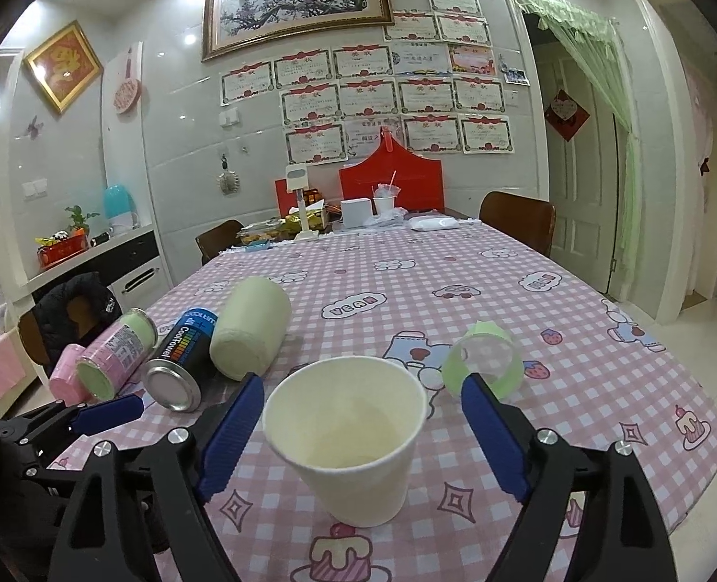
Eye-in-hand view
1. Let me check the distance from the cup located at column 351, row 442 to the surface at column 262, row 151. Answer in a sentence.
The straight-line distance between the cup located at column 351, row 442 and the surface at column 262, row 151 is 137.8cm.
2. Could you estimate how far the surface at column 183, row 206 is from the camera? Answer in a sentence.
The surface at column 183, row 206 has a depth from the camera of 131.6cm.
3. Which is more close to camera, the cup located at column 351, row 442 or the surface at column 221, row 215? Answer in a sentence.
Between the cup located at column 351, row 442 and the surface at column 221, row 215, the one that comes first in depth is the cup located at column 351, row 442.
4. Order the surface at column 358, row 184 and the surface at column 397, row 277 by distance to the camera: which is closest? Answer in a sentence.
Checking the surface at column 358, row 184 against the surface at column 397, row 277, the one with less depth is the surface at column 397, row 277.
5. Distance from the surface at column 199, row 91 to the surface at column 183, row 206? Answer in a sentence.
The surface at column 183, row 206 and the surface at column 199, row 91 are 61.9cm apart.
